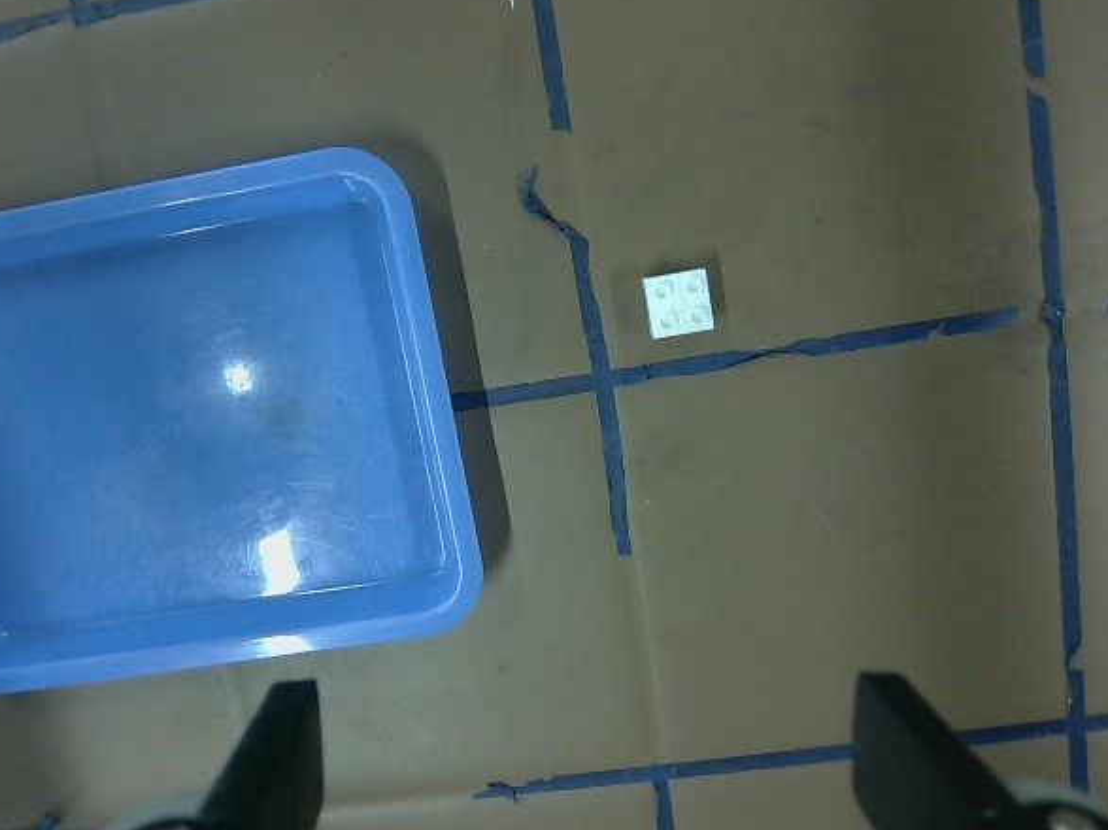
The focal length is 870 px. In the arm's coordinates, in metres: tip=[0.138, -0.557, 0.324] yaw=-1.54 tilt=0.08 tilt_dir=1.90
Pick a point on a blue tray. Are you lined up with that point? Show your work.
Blue tray: pixel (184, 446)
Going straight down, the gripper lands at: (588, 413)
Gap right in the picture ≈ -0.233 m
Gap up in the picture ≈ -0.017 m
Picture right, in the arm's axes = (cos(yaw), sin(yaw)) = (cos(-1.54), sin(-1.54)) = (0.031, -1.000)
Picture up, in the arm's axes = (-sin(yaw), cos(yaw)) = (1.000, 0.031)
Move = gap right × picture right + gap up × picture up = -0.233 × (0.031, -1.000) + (-0.017) × (1.000, 0.031) = (-0.024, 0.232) m
Goal = tip + move = (0.138, -0.557) + (-0.024, 0.232) = (0.114, -0.325) m
Distance to move = √((-0.024)² + 0.232²) = 0.233 m
Lined up (within 0.02 m)? 0.233 ≥ 0.02, so no
